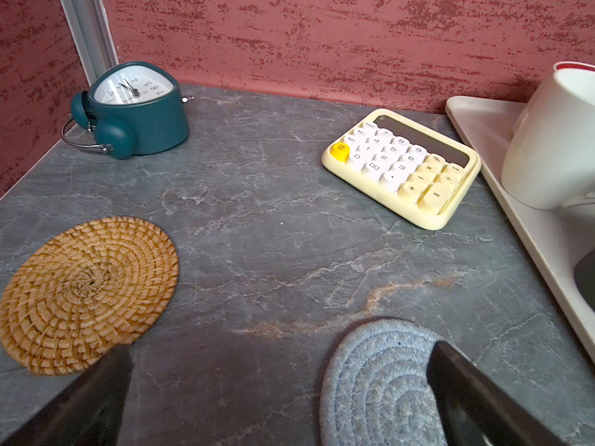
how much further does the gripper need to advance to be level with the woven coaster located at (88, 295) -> 8.9 cm.
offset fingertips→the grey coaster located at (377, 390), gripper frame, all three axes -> 5.8 cm to the right, then 8.9 cm down, then 4.5 cm forward.
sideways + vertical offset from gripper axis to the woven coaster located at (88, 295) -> 12.4 cm to the left, then 6.2 cm down.
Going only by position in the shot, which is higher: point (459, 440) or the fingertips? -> The fingertips.
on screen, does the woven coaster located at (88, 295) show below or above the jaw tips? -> Above.
